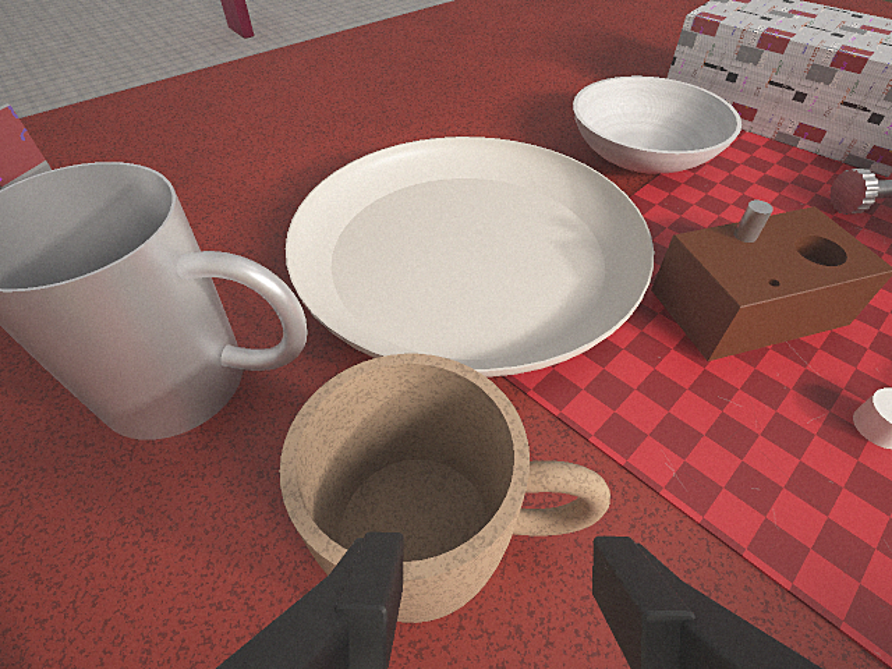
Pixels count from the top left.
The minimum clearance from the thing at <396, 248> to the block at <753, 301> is 6 millimeters.
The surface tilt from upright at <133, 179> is 1 deg.
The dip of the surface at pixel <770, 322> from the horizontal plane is 90 deg.
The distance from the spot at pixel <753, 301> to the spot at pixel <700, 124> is 222 millimeters.
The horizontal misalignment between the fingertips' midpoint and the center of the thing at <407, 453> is 51 millimeters.
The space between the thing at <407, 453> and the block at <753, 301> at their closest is 118 millimeters.
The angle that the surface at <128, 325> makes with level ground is 89 deg.
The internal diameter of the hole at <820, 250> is 24 millimeters.
